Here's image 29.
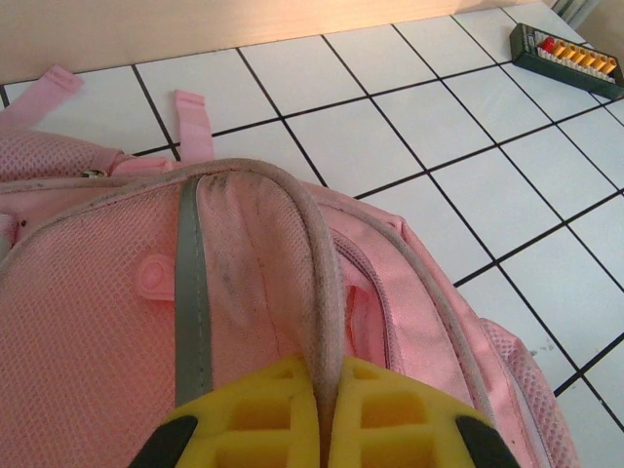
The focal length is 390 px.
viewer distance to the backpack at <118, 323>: 191 millimeters.
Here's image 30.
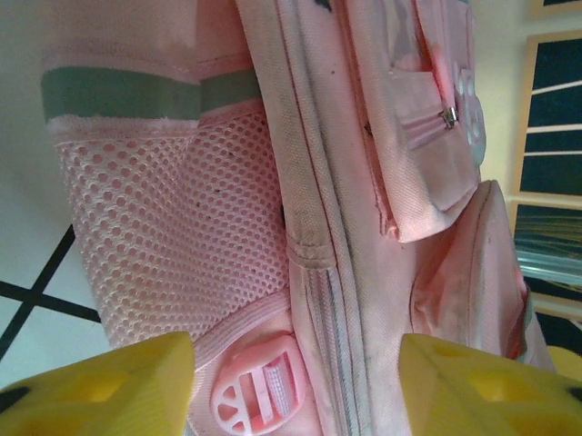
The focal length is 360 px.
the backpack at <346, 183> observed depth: 113 millimeters.
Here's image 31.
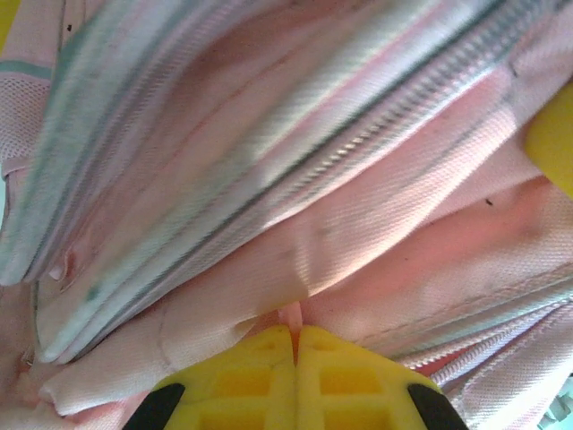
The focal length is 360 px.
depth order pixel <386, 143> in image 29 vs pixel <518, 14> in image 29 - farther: Pixel <518, 14> in image 29.
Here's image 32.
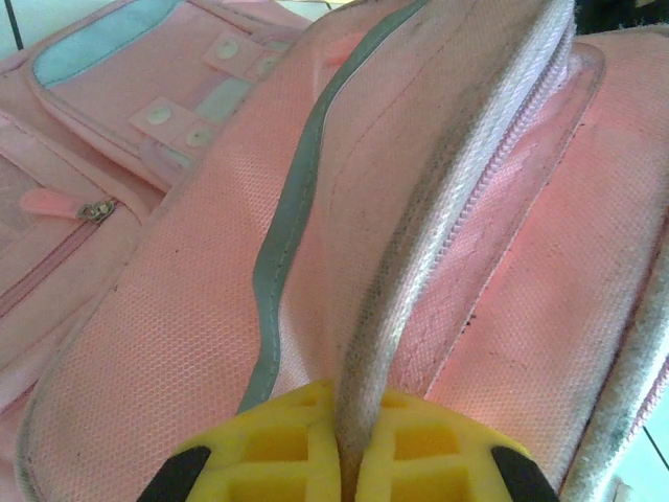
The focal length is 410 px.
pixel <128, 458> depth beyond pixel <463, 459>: 59 millimeters.
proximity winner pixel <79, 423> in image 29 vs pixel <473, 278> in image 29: Pixel <79, 423> in image 29.
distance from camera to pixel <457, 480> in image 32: 59 millimeters.
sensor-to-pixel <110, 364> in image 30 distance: 72 millimeters.
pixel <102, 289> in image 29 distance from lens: 194 millimeters.
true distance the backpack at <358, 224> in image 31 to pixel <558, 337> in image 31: 70 millimeters.
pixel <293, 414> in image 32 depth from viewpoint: 75 millimeters.
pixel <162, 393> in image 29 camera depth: 183 millimeters.
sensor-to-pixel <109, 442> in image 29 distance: 176 millimeters.
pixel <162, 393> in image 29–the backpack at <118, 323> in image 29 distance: 41 millimeters.
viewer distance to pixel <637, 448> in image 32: 368 millimeters.
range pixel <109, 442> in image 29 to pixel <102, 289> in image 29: 72 millimeters.
